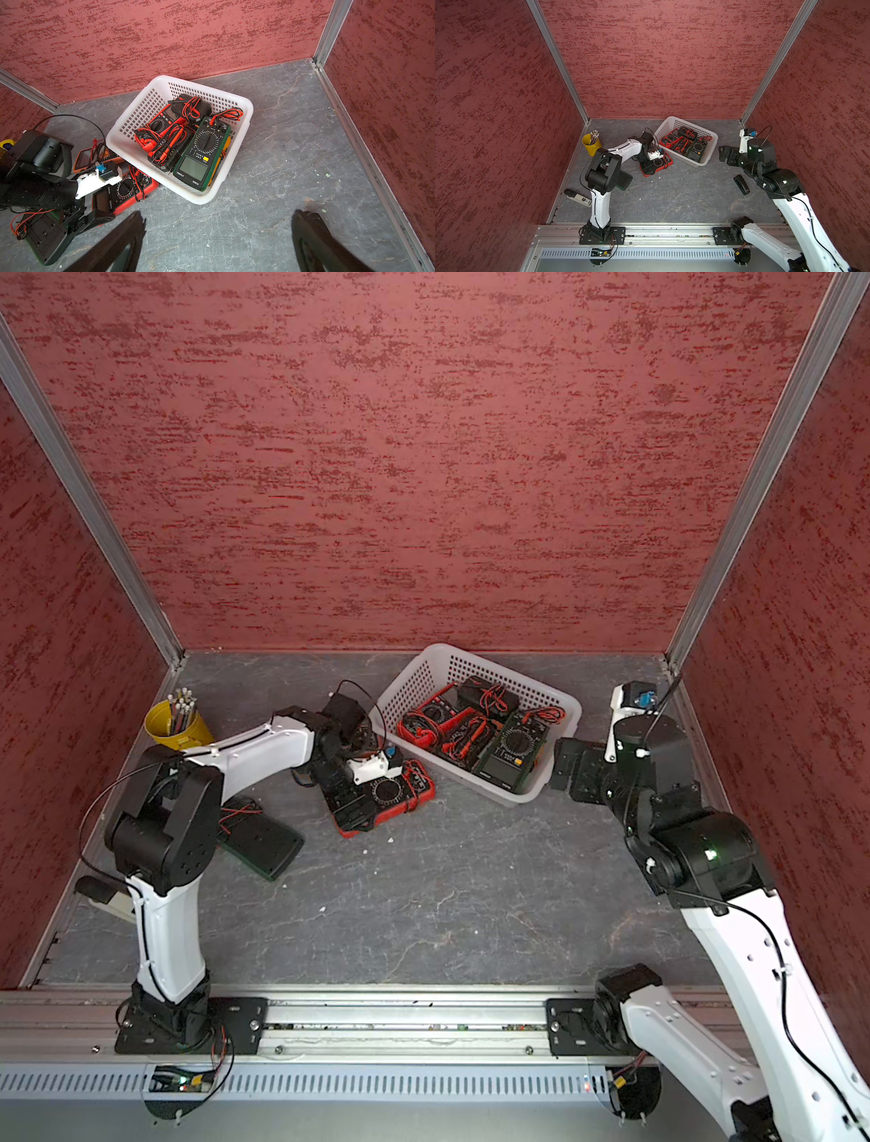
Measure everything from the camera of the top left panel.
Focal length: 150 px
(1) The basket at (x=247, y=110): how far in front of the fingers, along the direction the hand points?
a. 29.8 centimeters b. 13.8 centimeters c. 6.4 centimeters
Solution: a
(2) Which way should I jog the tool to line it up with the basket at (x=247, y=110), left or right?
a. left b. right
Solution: b
